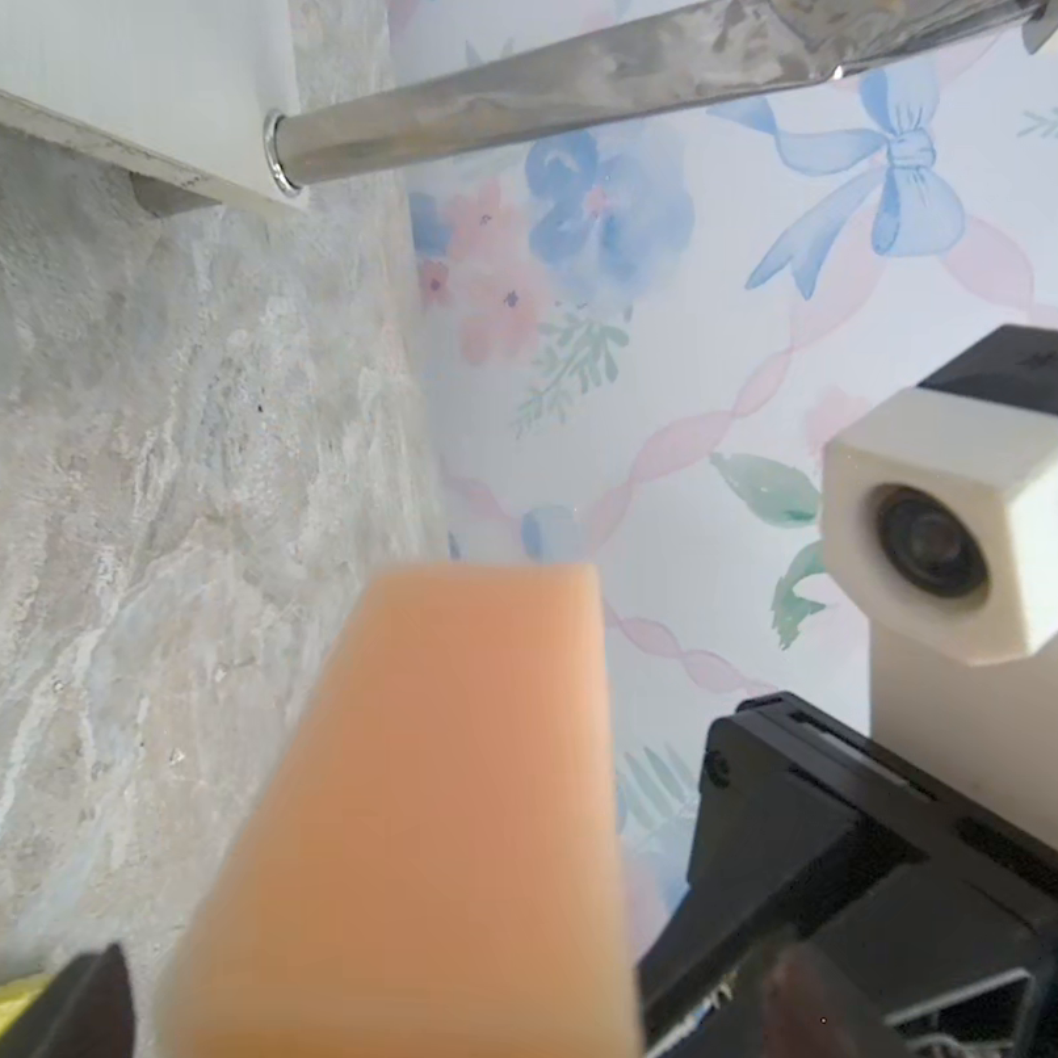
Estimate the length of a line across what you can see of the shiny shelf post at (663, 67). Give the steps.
Physical span ≈ 3.3 cm
Edge pixels: (652, 15), (672, 110)
Span in the image = √((672 - 652)² + (110 - 15)²) = 97 px
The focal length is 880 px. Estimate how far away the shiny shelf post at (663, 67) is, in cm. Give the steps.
Distance from the camera = focal length × physical span / span in the image = 880 × 3.3 / 97 = 29.9 cm
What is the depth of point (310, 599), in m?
0.49
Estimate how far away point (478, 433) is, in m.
0.78
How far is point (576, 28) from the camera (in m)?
0.72
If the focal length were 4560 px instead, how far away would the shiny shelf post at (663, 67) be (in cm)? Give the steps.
Distance from the camera = focal length × physical span / span in the image = 4560 × 3.3 / 97 = 155.1 cm
